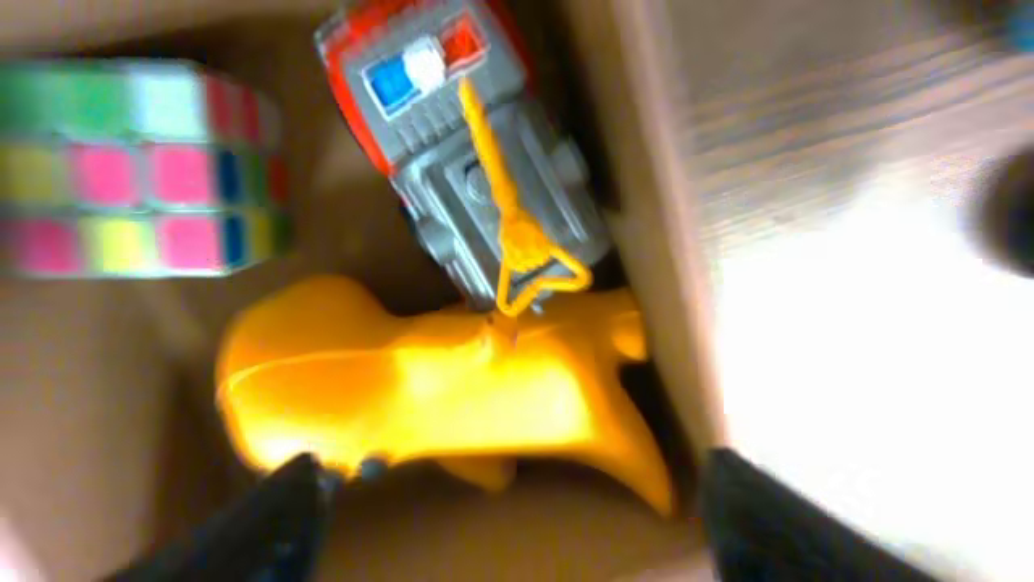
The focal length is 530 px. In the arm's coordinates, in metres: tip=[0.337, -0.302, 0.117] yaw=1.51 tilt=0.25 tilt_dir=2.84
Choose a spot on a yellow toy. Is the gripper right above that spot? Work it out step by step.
Yellow toy: pixel (430, 396)
Where the gripper would land: (505, 364)
Error right in the picture: about -0.022 m
Error up in the picture: about -0.010 m
Picture right, in the arm's axes = (cos(yaw), sin(yaw)) = (cos(1.51), sin(1.51)) = (0.061, 0.998)
Picture up, in the arm's axes = (-sin(yaw), cos(yaw)) = (-0.998, 0.061)
Move = error right * picture right + error up * picture up = -0.022 * (0.061, 0.998) + (-0.010) * (-0.998, 0.061) = (0.009, -0.023) m
Goal = tip + move = (0.337, -0.302) + (0.009, -0.023) = (0.346, -0.325) m
Length of the move = sqrt(0.009^2 + (-0.023)^2) = 0.025 m
Lined up (within 0.02 m)? 0.025 >= 0.02, so no
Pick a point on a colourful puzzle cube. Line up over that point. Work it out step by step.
Colourful puzzle cube: pixel (138, 170)
Where the gripper would land: (505, 364)
Error right in the picture: about -0.102 m
Error up in the picture: about 0.055 m
Picture right, in the arm's axes = (cos(yaw), sin(yaw)) = (cos(1.51), sin(1.51)) = (0.061, 0.998)
Picture up, in the arm's axes = (-sin(yaw), cos(yaw)) = (-0.998, 0.061)
Move = error right * picture right + error up * picture up = -0.102 * (0.061, 0.998) + 0.055 * (-0.998, 0.061) = (-0.061, -0.098) m
Goal = tip + move = (0.337, -0.302) + (-0.061, -0.098) = (0.276, -0.400) m
Length of the move = sqrt((-0.061)^2 + (-0.098)^2) = 0.115 m
Lined up already (within 0.02 m)? 0.115 >= 0.02, so no
